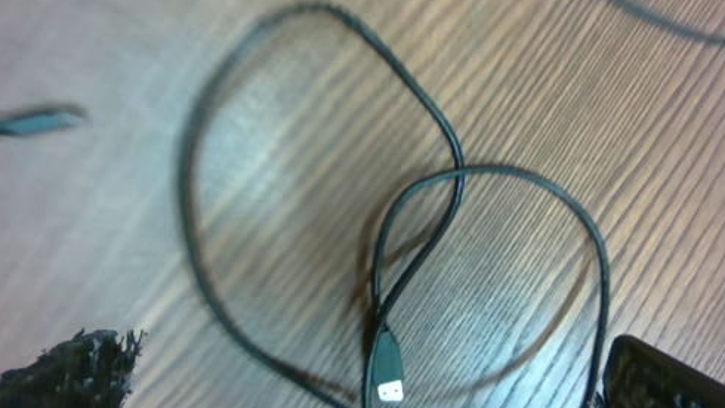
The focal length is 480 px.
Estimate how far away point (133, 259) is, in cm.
22.4
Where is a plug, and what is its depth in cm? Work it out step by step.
Pixel: (388, 361)
Edge pixels: (388, 330), (388, 401)
Span in pixels = 401 − 330 = 71 px
Physical span ≈ 3.6 cm
Distance from the camera = focal length × physical span ÷ span in pixels = 480 × 3.6 ÷ 71 = 24.3 cm
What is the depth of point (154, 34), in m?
0.224
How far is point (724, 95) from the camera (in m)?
0.280
